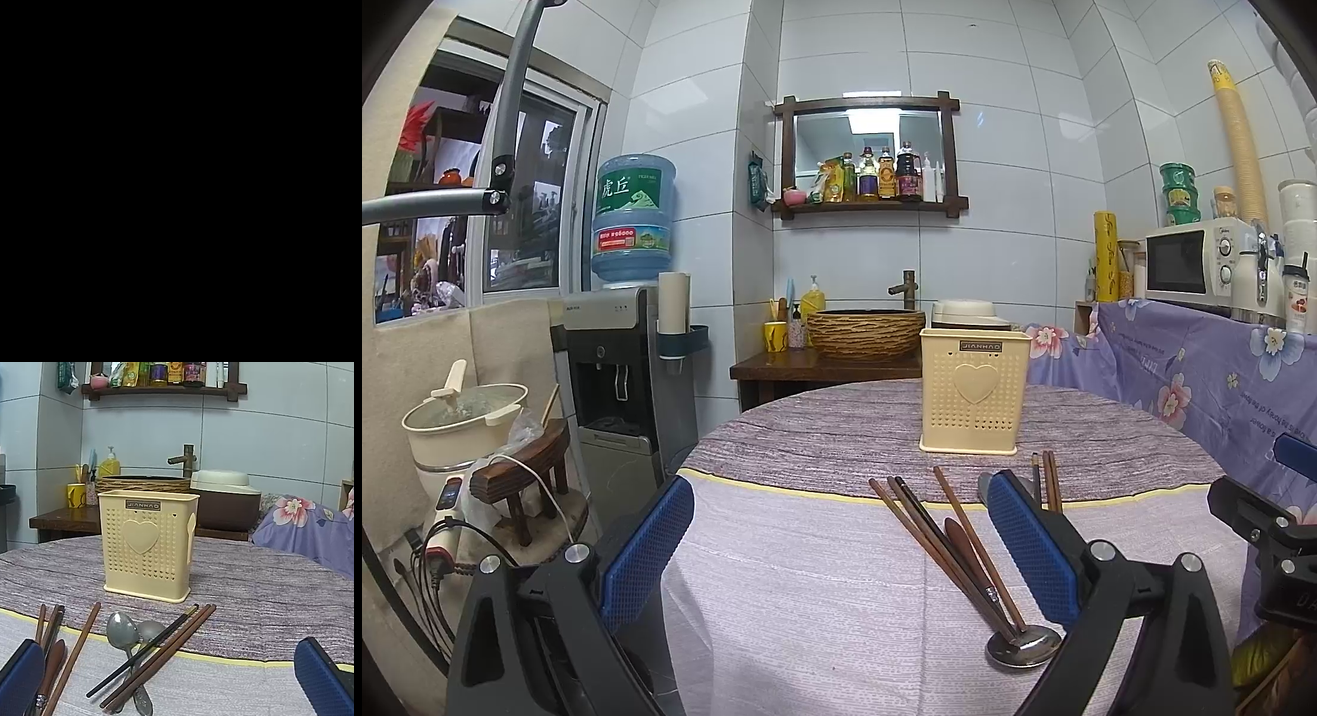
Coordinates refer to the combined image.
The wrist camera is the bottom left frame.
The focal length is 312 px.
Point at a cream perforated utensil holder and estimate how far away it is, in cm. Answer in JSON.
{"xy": [147, 545], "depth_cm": 44.5}
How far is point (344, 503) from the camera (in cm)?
128.1
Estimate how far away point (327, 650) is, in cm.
32.0
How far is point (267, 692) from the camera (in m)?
0.264
